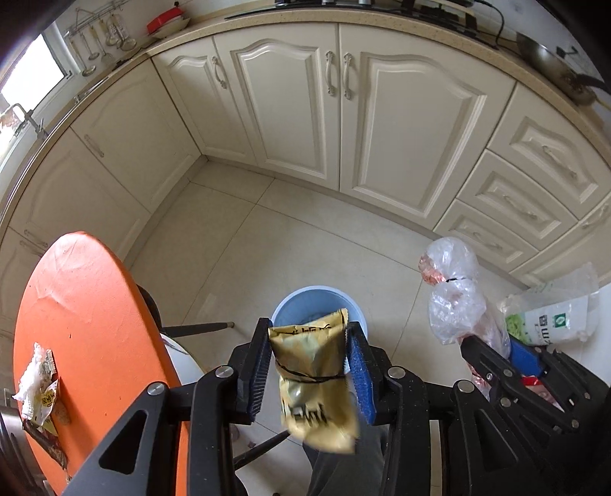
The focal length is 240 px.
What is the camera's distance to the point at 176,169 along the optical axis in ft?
3.29

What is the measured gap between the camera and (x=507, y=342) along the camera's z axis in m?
0.12

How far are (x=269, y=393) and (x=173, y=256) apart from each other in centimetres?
73.1

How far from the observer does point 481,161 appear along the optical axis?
0.45 m

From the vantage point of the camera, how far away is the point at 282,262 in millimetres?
923

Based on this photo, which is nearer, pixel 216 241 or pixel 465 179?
pixel 465 179

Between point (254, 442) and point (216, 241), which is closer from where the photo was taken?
point (254, 442)

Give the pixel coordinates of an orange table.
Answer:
(84, 328)

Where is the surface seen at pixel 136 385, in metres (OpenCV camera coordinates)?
(-0.134, 0.092, 0.136)

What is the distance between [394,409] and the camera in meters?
0.06

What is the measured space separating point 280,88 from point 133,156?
68.7 cm

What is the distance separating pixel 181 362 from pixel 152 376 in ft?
0.88

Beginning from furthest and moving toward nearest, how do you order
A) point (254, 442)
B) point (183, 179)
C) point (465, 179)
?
point (183, 179) → point (254, 442) → point (465, 179)

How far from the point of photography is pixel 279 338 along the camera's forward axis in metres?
0.10

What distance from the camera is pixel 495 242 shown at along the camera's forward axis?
2.136 feet

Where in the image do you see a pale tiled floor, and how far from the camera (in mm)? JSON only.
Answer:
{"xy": [267, 244], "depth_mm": 956}

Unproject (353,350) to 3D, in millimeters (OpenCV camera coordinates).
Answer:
(20, 35, 98)

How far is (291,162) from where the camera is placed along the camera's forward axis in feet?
2.92

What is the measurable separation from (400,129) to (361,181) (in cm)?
29.1

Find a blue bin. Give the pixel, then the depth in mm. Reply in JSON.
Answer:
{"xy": [317, 305], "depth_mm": 707}

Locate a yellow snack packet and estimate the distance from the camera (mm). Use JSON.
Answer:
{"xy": [313, 374], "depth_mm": 100}
